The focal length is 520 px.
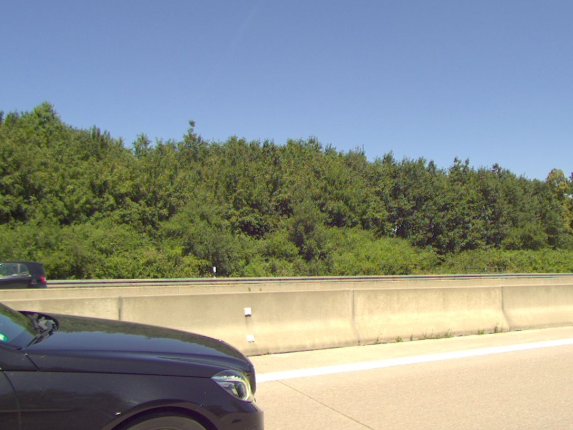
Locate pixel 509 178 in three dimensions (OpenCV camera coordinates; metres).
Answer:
(33.15, -5.23, 75.91)

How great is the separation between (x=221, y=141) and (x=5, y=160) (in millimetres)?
33203

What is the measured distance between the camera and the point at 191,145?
176 ft

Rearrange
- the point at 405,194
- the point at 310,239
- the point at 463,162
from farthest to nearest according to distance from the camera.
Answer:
the point at 463,162
the point at 405,194
the point at 310,239

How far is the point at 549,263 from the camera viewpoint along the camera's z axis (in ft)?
143

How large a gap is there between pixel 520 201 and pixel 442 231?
1735cm

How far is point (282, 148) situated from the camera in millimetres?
56332

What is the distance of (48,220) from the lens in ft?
91.9

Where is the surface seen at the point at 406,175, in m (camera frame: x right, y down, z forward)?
(15.37, -4.74, 65.96)

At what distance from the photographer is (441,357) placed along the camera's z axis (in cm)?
680

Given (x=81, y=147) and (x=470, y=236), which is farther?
(x=470, y=236)

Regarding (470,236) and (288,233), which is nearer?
(288,233)

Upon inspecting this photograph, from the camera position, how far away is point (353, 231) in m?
40.2

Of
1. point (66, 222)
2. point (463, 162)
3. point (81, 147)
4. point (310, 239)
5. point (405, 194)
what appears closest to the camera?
point (66, 222)

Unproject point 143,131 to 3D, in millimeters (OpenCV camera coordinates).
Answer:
(-15125, -8497, 56599)

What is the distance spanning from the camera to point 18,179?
103ft

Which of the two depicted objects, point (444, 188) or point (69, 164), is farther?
point (444, 188)

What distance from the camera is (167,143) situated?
5488 centimetres

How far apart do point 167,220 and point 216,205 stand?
5.22 meters

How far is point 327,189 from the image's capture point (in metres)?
45.0

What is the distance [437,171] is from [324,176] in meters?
32.1

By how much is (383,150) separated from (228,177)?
3373 cm

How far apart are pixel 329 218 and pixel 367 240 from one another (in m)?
4.90
